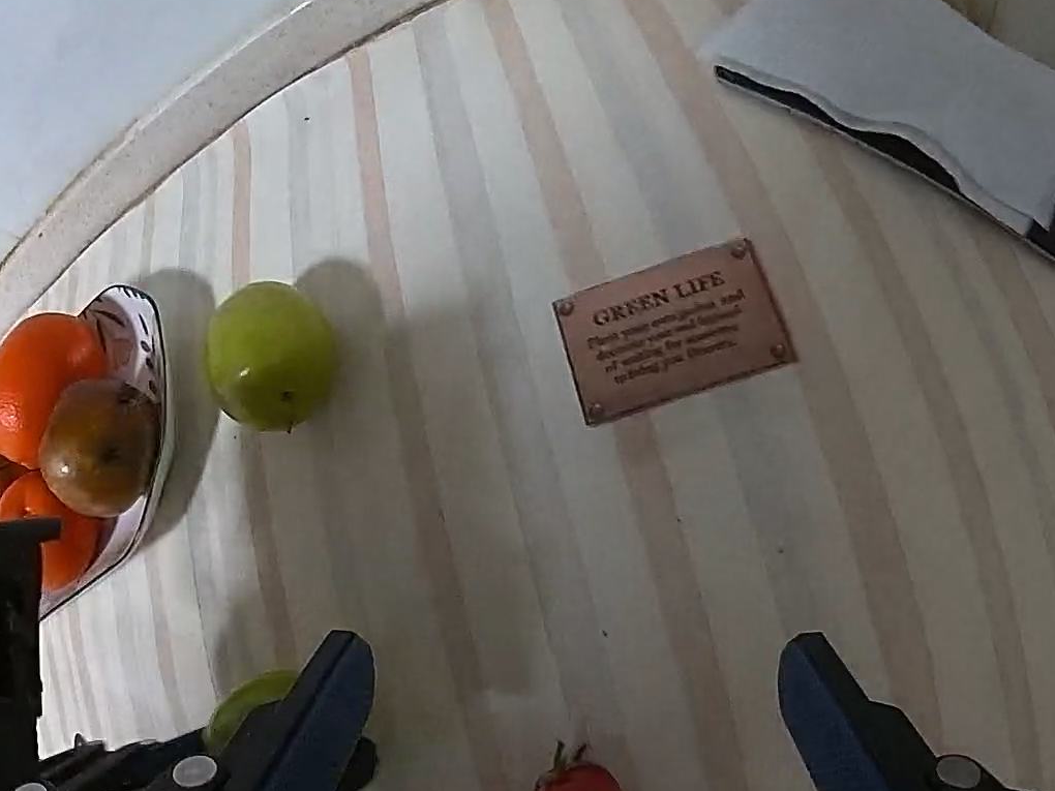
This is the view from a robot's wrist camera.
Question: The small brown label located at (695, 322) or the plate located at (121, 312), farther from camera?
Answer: the plate

